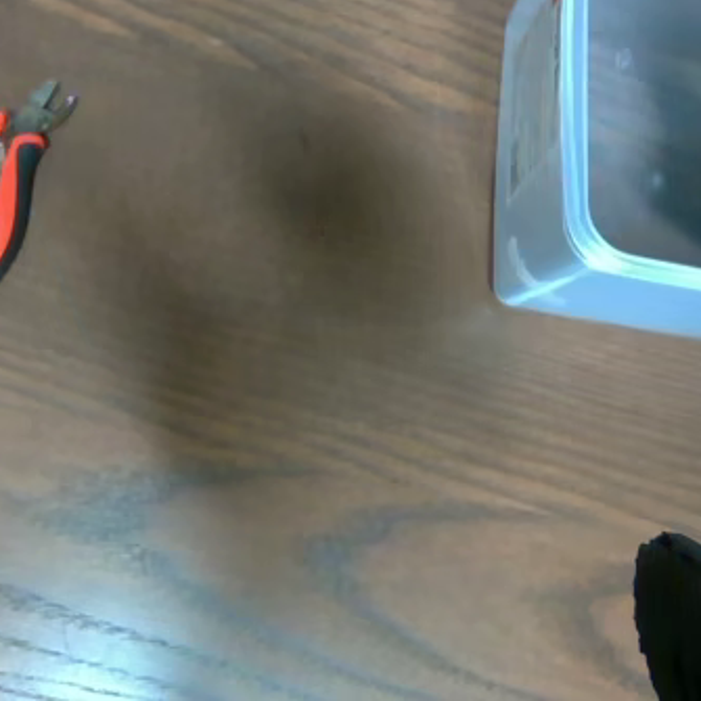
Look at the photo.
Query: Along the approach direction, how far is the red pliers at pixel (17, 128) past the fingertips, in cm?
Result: 24.0 cm
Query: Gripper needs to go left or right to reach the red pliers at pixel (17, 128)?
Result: left
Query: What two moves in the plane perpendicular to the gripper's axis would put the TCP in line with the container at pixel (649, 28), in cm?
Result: 18.7 cm to the right, 5.6 cm up
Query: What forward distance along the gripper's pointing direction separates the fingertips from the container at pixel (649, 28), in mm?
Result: 333 mm
